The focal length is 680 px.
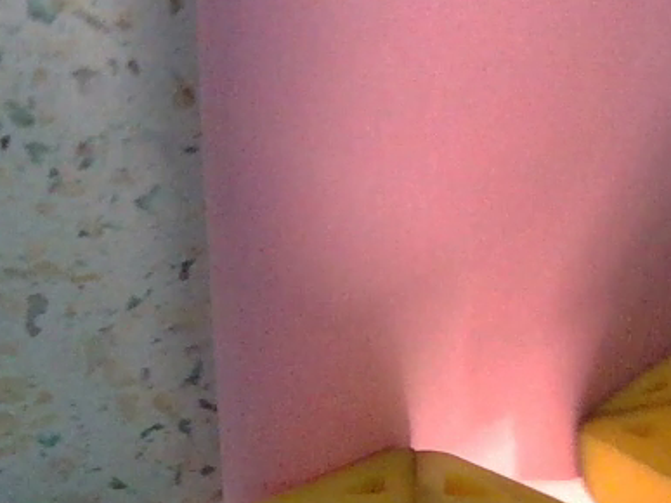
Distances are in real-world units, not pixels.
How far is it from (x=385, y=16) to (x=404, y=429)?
6.1 centimetres

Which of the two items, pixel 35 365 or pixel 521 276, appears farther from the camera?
pixel 521 276

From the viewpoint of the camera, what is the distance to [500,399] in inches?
4.36

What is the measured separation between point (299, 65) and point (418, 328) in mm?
42

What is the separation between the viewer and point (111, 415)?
0.09 metres

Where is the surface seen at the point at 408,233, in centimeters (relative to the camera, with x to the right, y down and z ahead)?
(1.1, -0.3, 9.6)

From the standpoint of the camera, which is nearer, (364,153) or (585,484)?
(364,153)

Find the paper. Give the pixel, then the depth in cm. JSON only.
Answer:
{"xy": [465, 125], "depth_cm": 9.6}

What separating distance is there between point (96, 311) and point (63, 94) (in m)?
0.03

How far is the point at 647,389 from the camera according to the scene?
0.12 m

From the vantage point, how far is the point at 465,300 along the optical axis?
0.10 meters

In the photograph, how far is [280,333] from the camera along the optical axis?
0.09m

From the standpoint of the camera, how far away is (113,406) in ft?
0.28

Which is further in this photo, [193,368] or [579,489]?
[579,489]

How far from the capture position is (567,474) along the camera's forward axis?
0.12 meters

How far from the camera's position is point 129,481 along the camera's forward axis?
0.09 metres

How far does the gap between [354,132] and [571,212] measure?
0.136 feet

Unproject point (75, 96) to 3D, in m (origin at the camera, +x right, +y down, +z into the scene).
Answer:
(-0.028, -0.017, 0.077)
